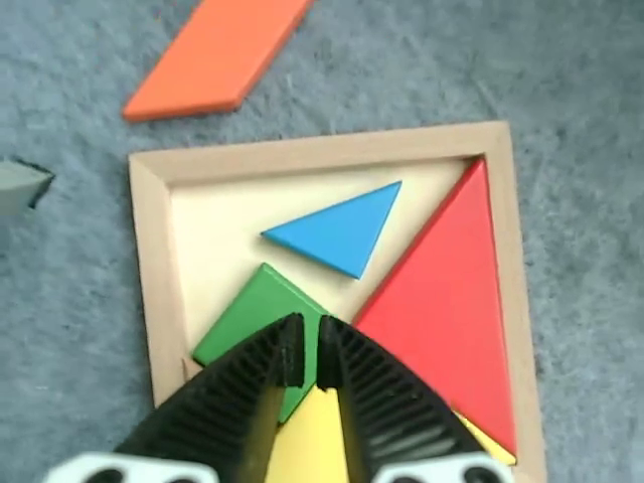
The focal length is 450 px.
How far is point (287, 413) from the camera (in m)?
0.139
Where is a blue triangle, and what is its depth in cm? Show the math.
Position in the image: (337, 229)
Edges: (330, 205), (356, 278)
Size in pixels = sqrt((356 - 330)^2 + (278 - 205)^2) = 77 px
Actual size: about 2.5 cm
Distance from the camera = focal length * actual size / size in pixels = 450 * 2.5 / 77 = 14.6 cm
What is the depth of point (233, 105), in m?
0.142
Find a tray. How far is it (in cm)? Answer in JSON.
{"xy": [146, 273], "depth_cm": 13.7}
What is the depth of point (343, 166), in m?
0.144
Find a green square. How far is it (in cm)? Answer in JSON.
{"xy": [257, 313], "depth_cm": 13.9}
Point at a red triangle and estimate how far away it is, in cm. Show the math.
Position in the image: (453, 303)
Edges: (356, 322), (500, 306)
Size in pixels = sqrt((500 - 356)^2 + (322 - 306)^2) = 145 px
Actual size: about 4.7 cm
Distance from the camera = focal length * actual size / size in pixels = 450 * 4.7 / 145 = 14.6 cm
